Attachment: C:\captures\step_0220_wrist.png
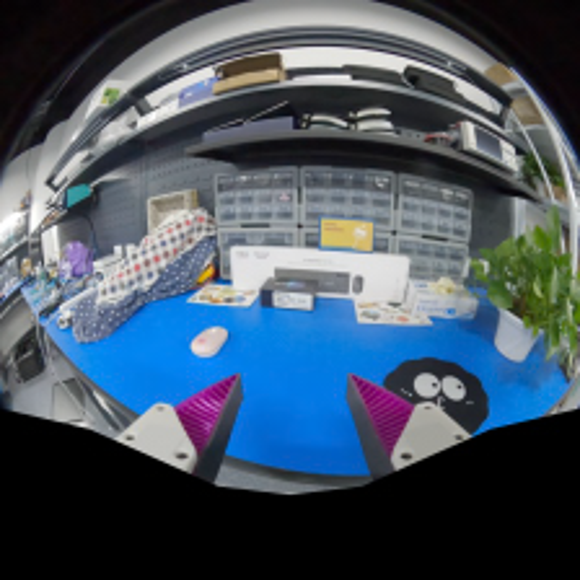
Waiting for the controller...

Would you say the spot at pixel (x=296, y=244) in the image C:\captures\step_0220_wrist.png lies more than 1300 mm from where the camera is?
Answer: no
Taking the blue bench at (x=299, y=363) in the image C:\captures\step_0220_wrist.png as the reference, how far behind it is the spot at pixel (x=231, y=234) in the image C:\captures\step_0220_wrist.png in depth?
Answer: 337 mm
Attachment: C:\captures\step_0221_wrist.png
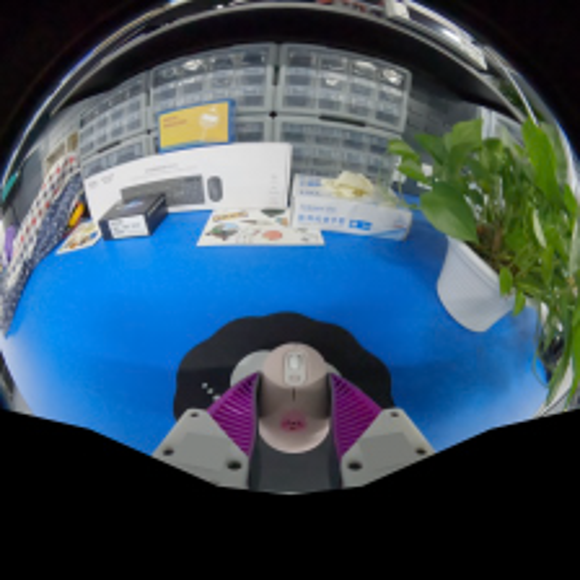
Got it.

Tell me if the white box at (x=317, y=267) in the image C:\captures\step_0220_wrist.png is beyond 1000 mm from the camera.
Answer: no
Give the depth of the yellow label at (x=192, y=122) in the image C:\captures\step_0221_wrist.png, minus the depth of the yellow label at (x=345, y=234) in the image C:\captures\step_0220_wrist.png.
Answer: -293 mm
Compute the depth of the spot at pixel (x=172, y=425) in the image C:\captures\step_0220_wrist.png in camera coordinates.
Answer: 78 mm
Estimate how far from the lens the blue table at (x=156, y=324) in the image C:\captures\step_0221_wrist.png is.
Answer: 237 mm
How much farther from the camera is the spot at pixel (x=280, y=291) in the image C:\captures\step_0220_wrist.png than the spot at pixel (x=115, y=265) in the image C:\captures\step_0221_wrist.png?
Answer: 284 mm
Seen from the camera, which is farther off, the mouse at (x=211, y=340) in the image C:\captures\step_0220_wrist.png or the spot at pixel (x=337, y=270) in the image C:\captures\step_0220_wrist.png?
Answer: the spot at pixel (x=337, y=270) in the image C:\captures\step_0220_wrist.png
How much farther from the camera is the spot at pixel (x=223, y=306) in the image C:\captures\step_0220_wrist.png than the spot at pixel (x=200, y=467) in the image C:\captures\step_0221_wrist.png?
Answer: 560 mm
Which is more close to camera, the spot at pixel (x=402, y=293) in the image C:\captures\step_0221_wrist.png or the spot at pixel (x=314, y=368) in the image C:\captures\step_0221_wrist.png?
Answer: the spot at pixel (x=314, y=368) in the image C:\captures\step_0221_wrist.png
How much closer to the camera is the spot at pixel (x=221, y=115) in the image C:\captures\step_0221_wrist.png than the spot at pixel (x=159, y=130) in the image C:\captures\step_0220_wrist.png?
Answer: 386 mm
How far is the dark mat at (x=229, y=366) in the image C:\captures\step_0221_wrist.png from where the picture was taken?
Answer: 208 mm
